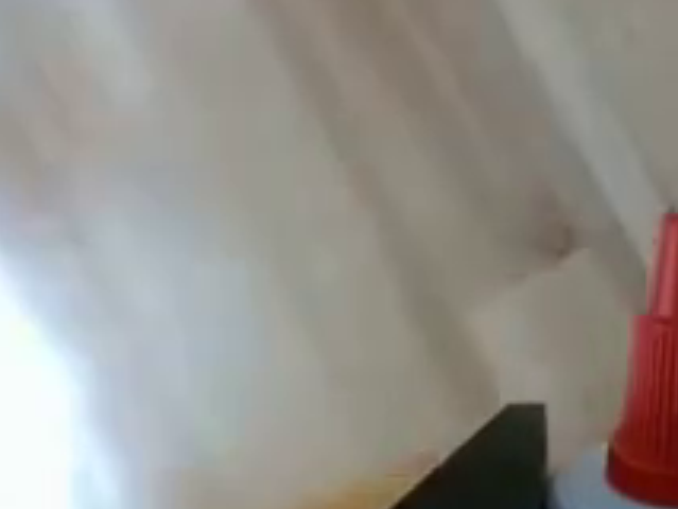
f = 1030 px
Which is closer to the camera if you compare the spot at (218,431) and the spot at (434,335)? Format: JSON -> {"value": "spot at (434,335)"}
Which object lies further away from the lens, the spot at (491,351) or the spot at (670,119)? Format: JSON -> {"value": "spot at (491,351)"}
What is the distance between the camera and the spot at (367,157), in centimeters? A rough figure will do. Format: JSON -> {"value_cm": 23}
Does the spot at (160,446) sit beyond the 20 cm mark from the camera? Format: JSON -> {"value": true}
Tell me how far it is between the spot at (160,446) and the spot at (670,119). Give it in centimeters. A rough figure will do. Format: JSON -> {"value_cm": 16}
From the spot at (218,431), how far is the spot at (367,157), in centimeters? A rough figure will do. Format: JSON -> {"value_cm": 8}
